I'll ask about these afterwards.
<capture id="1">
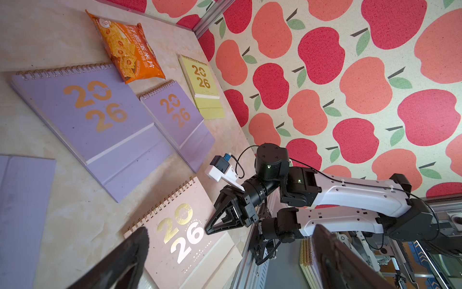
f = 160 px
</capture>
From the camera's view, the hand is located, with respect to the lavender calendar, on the right.
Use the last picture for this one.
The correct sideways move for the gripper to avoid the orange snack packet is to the right.
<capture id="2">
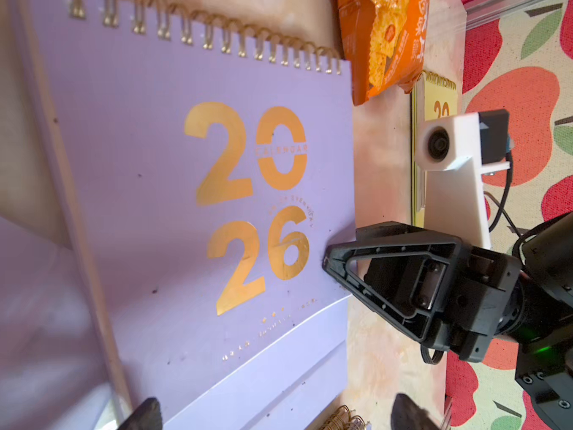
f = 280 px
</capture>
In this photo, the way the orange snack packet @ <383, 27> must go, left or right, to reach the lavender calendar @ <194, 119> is left.
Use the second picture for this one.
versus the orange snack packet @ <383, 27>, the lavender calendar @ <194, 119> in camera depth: closer
